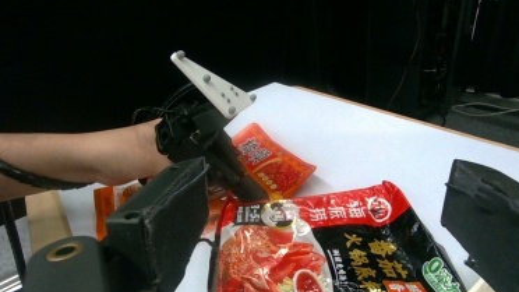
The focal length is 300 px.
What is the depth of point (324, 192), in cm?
38.3
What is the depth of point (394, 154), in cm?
43.7
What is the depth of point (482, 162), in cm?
39.8
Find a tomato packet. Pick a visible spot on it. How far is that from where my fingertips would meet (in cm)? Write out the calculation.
Where the fingertips would meet: at (318, 184), depth ≈ 11.2 cm
Tomato packet: at (327, 259), depth ≈ 26.8 cm
Ahead = object depth − fingertip depth = 26.8 − 11.2 = 15.6 cm
Right of the fingertips ≈ 2.0 cm
Down from the fingertips ≈ 7.7 cm
Distance = √(ahead² + right² + down²) = √(15.6² + 2.0² + 7.7²) = 17.5 cm
